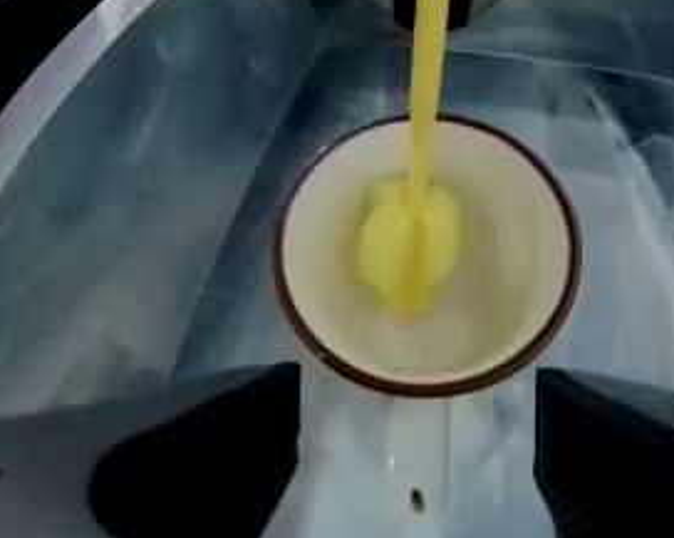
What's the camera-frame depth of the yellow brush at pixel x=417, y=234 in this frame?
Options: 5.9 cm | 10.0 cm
10.0 cm
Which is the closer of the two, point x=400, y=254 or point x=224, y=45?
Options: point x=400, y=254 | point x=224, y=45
point x=400, y=254
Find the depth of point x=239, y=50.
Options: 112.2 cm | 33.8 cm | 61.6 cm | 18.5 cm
18.5 cm
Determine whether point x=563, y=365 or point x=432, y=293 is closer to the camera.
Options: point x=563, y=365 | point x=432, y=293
point x=432, y=293
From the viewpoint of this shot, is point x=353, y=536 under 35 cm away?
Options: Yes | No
Yes
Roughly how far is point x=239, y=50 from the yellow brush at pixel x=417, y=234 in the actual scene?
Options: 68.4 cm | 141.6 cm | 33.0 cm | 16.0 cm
16.0 cm
